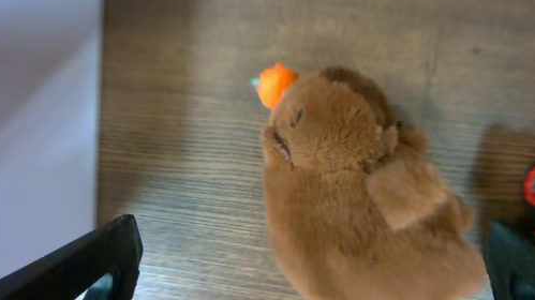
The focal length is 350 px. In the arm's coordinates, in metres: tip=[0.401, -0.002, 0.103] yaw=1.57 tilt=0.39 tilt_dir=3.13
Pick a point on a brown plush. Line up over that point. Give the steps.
Brown plush: at (369, 219)
Where the gripper would land: (315, 188)
Gap right in the image ≈ 0.021 m
Gap up in the image ≈ -0.010 m
Image right, in the arm's axes = (cos(yaw), sin(yaw)) = (cos(1.57), sin(1.57)) = (0.001, 1.000)
Image up, in the arm's axes = (-sin(yaw), cos(yaw)) = (-1.000, 0.001)
Move = gap right * image right + gap up * image up = 0.021 * (0.001, 1.000) + (-0.010) * (-1.000, 0.001) = (0.010, 0.021) m
Target = tip + move = (0.401, -0.002) + (0.010, 0.021) = (0.411, 0.019) m
Length of the move = sqrt(0.010^2 + 0.021^2) = 0.023 m
Already lined up (within 0.02 m)? 0.023 >= 0.02, so no
